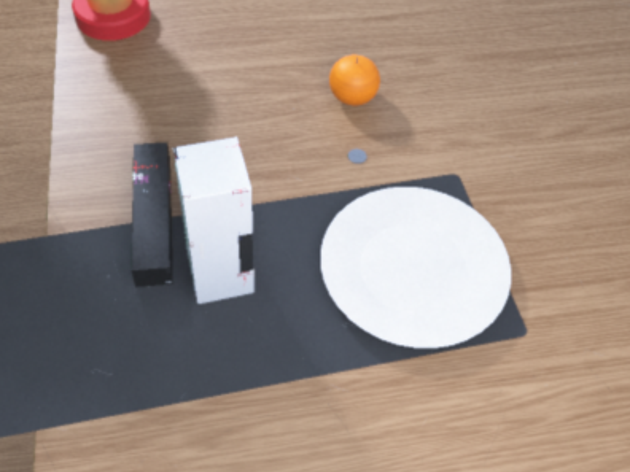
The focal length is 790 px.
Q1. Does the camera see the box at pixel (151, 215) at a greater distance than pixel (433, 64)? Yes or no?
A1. no

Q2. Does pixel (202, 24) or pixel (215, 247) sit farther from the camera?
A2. pixel (202, 24)

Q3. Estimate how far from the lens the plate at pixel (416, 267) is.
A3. about 95.6 cm

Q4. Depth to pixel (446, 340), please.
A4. about 88.6 cm

